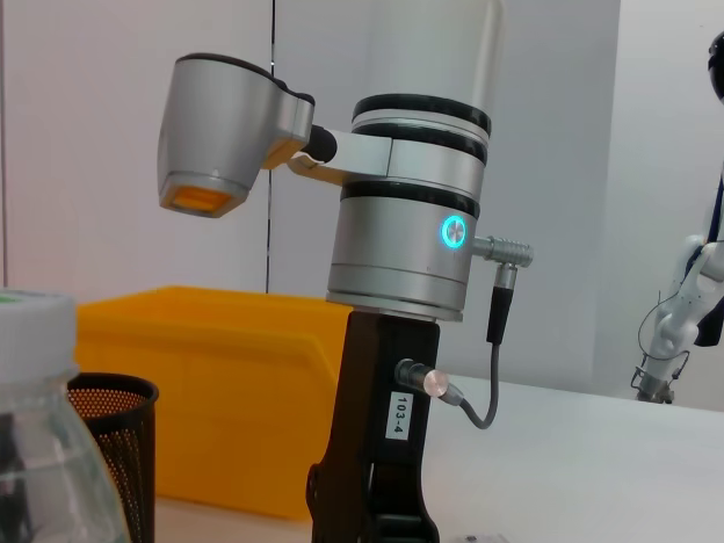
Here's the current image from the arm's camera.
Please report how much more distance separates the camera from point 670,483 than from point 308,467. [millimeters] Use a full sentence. The depth offset of point 670,483 relative to point 308,467 is 103 mm.
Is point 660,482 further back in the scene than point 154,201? no
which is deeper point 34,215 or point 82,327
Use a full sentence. Of point 34,215 and point 82,327, the more distant from the viewpoint is point 34,215.
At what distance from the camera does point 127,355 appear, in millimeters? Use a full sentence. The range from the camera to point 127,355 is 449 mm.
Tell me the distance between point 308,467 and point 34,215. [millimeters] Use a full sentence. Point 308,467 and point 34,215 are 301 mm apart.
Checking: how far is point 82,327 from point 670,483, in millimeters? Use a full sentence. In the real scene, point 82,327 and point 670,483 are separated by 430 mm, point to point.
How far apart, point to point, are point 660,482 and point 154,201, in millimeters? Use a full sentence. Point 154,201 lies at a distance from point 660,482 of about 500 mm.
